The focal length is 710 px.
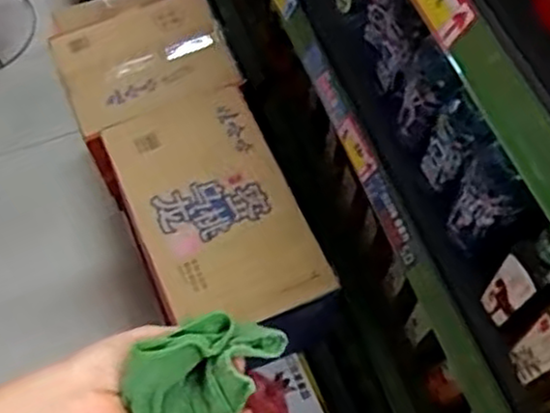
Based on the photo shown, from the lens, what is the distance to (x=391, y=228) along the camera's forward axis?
85.9cm

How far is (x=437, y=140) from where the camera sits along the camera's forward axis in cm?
76.2

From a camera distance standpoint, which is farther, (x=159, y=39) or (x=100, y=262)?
(x=100, y=262)

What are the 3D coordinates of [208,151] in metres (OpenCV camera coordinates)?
(-0.099, -0.081, 1.050)

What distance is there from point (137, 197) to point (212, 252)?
0.449 ft

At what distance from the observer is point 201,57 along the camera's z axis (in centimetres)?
110.1

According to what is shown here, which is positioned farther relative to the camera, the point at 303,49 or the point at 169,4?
the point at 169,4

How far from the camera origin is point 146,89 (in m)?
1.091

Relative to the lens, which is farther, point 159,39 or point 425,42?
point 159,39

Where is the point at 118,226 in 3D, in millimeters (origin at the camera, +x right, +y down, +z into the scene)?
(-372, 47, 1664)

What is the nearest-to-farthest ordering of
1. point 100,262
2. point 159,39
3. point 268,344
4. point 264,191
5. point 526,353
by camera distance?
point 268,344 → point 526,353 → point 264,191 → point 159,39 → point 100,262

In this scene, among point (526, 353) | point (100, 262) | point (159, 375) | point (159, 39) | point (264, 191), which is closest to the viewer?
point (159, 375)

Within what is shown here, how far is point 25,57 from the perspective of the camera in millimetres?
1870

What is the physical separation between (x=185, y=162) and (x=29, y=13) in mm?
1216

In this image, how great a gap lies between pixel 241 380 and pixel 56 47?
2.713 ft

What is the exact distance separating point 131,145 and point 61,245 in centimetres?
73.3

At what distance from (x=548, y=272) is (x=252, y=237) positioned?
16.40 inches

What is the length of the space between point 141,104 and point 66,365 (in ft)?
2.247

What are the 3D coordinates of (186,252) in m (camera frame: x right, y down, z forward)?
(-0.125, 0.064, 0.986)

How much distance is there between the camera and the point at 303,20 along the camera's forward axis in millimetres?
1025

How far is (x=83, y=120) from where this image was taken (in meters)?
1.073

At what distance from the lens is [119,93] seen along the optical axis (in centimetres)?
108.3

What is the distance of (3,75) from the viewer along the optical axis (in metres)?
1.814
